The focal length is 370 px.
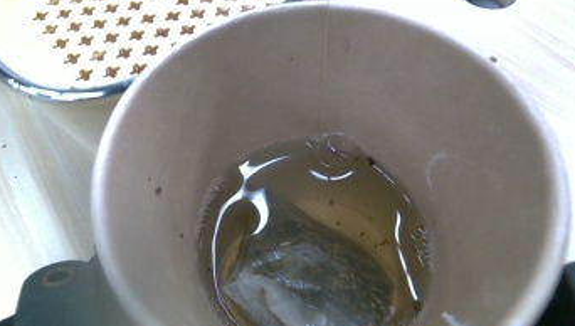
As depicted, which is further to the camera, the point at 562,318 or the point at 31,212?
the point at 31,212

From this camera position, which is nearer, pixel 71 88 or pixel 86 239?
pixel 71 88

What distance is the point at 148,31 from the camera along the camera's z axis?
6.25 inches

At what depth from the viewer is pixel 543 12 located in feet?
1.03

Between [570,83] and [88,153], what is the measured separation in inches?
13.80

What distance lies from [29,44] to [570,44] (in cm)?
36.2

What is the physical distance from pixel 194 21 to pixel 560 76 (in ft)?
0.89

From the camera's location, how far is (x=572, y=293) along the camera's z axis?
0.06m

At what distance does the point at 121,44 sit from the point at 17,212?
15.1 centimetres

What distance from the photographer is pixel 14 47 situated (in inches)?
5.44

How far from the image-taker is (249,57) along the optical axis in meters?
0.11

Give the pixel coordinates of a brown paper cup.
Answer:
(327, 83)

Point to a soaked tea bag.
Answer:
[310, 284]

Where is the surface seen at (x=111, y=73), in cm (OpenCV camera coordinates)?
(-7.2, -3.7, 14.7)

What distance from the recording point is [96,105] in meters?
0.10

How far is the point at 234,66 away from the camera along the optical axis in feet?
0.36

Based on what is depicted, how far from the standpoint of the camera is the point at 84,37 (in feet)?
0.52

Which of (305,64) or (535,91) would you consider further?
(535,91)

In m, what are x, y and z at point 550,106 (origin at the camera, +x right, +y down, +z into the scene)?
(0.185, -0.039, 0.266)
